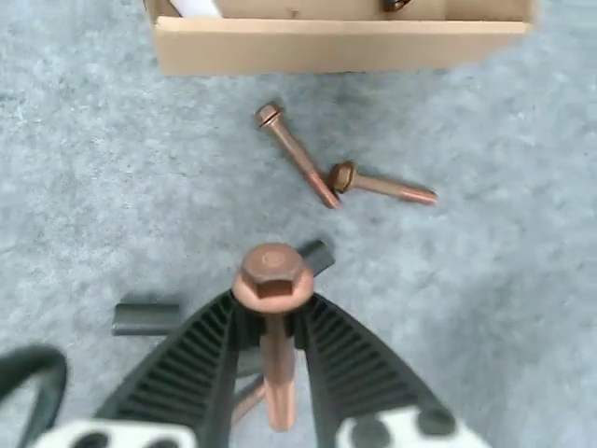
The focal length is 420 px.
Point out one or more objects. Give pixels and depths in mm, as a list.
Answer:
- copper-coloured hex-head bolt (272, 280): 113 mm
- short black cylindrical sleeve (145, 317): 232 mm
- brown cardboard box (326, 44): 205 mm

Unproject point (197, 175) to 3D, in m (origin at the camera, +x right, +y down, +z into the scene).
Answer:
(-0.059, -0.029, 0.249)

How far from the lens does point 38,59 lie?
0.223 meters

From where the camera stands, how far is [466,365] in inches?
12.13

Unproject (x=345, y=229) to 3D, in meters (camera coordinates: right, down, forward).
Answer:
(0.032, 0.003, 0.275)

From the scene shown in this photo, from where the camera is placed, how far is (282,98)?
25.8 cm

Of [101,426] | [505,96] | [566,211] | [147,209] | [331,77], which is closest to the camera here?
[101,426]

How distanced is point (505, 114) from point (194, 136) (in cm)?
21.5

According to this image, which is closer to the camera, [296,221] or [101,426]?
[101,426]

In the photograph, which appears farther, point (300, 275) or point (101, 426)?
point (300, 275)

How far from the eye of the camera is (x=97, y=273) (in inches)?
9.39

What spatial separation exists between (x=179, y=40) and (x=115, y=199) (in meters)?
0.098

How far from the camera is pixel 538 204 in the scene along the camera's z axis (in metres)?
0.312

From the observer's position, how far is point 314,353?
10.1 cm

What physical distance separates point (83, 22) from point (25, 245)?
0.124 metres

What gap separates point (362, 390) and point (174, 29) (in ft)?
0.521

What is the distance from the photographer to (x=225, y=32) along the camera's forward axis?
18.1 cm

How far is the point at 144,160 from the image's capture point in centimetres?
24.1
